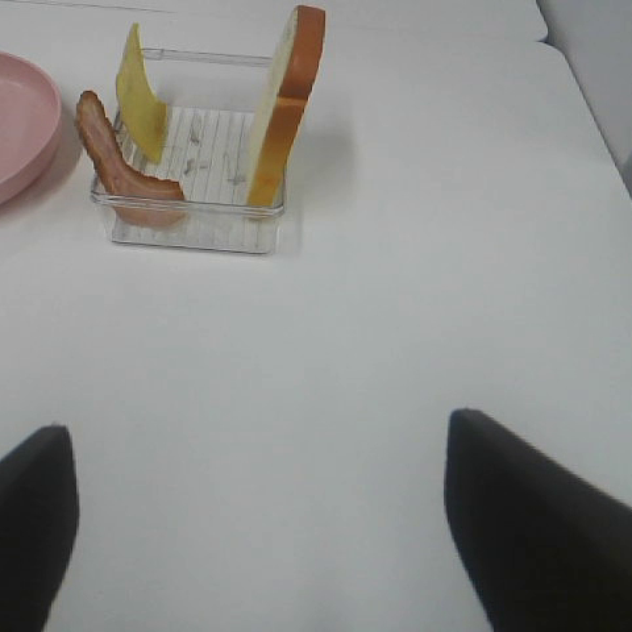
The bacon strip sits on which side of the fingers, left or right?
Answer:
Left
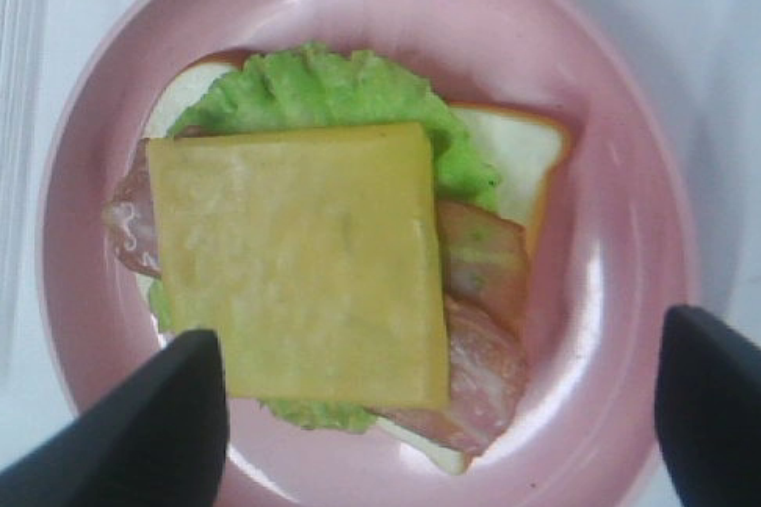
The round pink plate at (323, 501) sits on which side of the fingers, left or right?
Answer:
Left
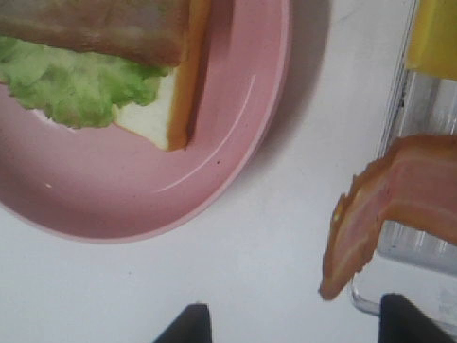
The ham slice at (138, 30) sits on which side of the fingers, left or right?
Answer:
Left
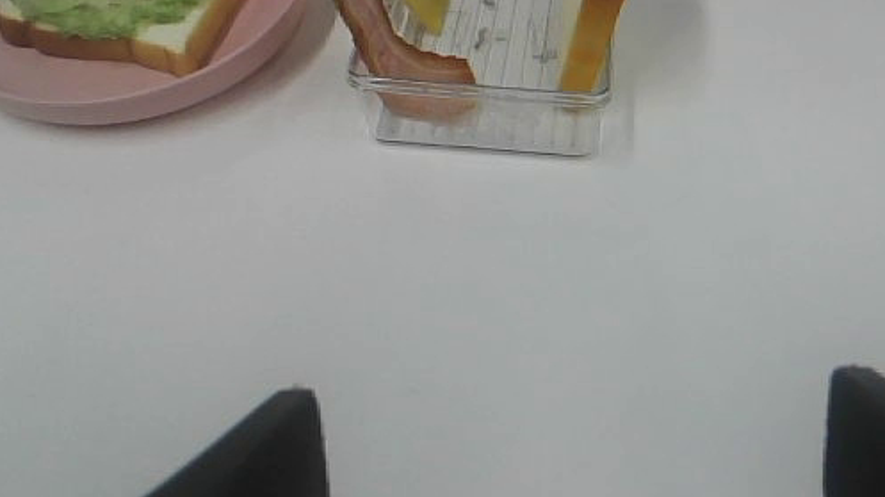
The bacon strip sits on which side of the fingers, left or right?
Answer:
Left
